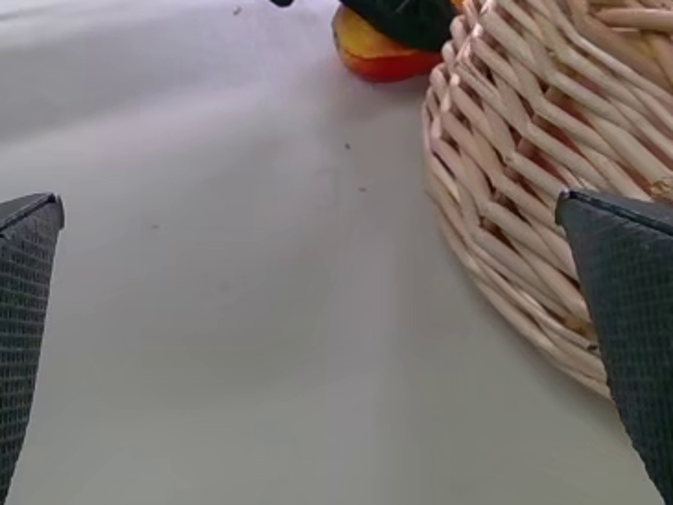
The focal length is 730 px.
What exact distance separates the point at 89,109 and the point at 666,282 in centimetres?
24.3

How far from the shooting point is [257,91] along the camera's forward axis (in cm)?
29.2

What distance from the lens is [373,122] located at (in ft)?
0.938

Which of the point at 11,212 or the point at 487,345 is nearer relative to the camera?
the point at 11,212

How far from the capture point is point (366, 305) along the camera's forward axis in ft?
0.750

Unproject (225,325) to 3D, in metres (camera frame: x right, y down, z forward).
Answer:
(-0.033, 0.022, 0.218)

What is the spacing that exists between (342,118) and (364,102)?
14 mm

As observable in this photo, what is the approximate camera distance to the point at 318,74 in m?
0.304

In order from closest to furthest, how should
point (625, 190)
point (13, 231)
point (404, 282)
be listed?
point (13, 231) < point (625, 190) < point (404, 282)

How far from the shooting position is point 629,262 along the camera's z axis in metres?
0.089

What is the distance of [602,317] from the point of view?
3.87 inches

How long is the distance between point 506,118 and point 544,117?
0.015 m

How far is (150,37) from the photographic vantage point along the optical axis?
31.0cm

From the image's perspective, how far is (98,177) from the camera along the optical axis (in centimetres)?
25.2

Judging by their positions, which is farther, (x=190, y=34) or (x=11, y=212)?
(x=190, y=34)

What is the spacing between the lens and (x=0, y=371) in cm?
7.6

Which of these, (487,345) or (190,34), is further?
(190,34)

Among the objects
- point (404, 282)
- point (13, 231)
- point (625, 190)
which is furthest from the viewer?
point (404, 282)

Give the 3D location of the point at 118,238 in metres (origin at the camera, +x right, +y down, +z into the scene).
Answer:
(-0.072, -0.004, 0.235)

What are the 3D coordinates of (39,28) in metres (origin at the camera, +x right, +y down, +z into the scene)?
(-0.134, -0.101, 0.309)

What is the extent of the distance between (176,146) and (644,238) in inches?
8.17

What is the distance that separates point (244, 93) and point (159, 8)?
0.076 meters

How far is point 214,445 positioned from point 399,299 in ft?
0.239
